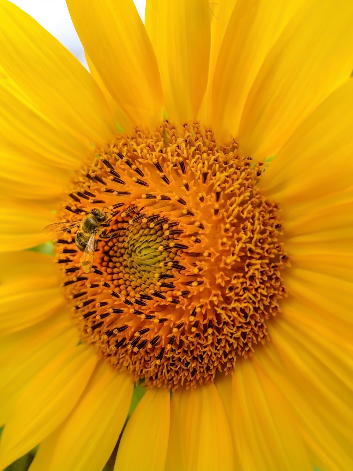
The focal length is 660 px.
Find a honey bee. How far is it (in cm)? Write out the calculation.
Location: (84, 234)
Edge pixels: (85, 213), (85, 273)
Size in pixels = 273 - 213 = 60 px
Real size ~ 1.5 cm
Distance from the camera = focal length * real size / size in pixels = 660 * 1.5 / 60 = 16.5 cm
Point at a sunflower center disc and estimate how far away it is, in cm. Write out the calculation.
Location: (173, 255)
Edge pixels: (166, 121), (181, 383)
Size in pixels = sqrt((181 - 166)**2 + (383 - 121)**2) = 262 px
Real size ~ 6.3 cm
Distance from the camera = focal length * real size / size in pixels = 660 * 6.3 / 262 = 15.9 cm
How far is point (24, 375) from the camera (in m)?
0.177
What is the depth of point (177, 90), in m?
0.159
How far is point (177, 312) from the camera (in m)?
0.156
